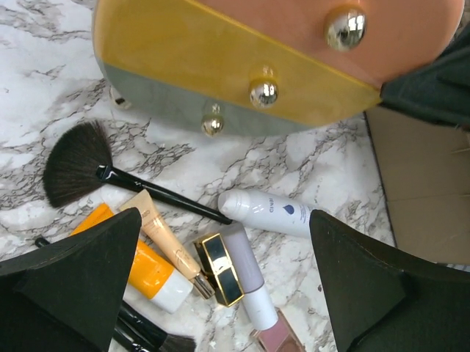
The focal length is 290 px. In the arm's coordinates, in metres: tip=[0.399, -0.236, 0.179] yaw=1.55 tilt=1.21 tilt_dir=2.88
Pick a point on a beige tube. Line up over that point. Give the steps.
Beige tube: pixel (156, 227)
Where the gripper would land: (141, 235)
Gap right in the picture ≈ 0.009 m
Gap up in the picture ≈ 0.006 m
Picture right, in the arm's axes = (cos(yaw), sin(yaw)) = (cos(1.55), sin(1.55)) = (0.021, 1.000)
Picture up, in the arm's axes = (-sin(yaw), cos(yaw)) = (-1.000, 0.021)
Move = gap right · picture right + gap up · picture up = 0.009 · (0.021, 1.000) + 0.006 · (-1.000, 0.021) = (-0.006, 0.009) m
Target = tip + move = (0.399, -0.236) + (-0.006, 0.009) = (0.393, -0.227) m
Length of the move = √((-0.006)² + 0.009²) = 0.011 m
Already lined up (within 0.02 m)? 0.011 < 0.02, so yes
